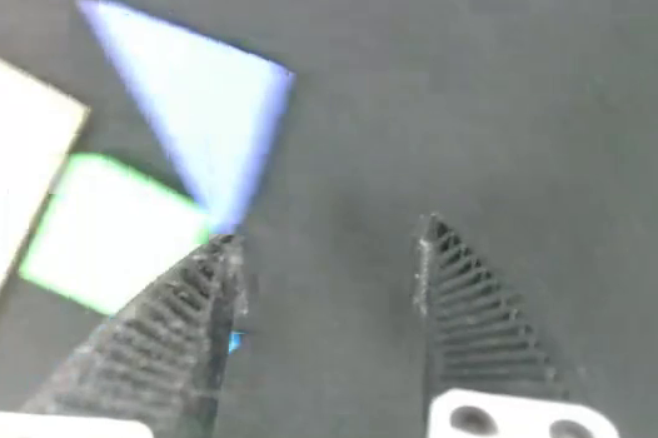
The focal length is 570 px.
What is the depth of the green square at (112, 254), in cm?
14.7
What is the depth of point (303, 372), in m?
0.17
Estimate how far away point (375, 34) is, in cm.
15.6
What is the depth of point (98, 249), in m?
0.15
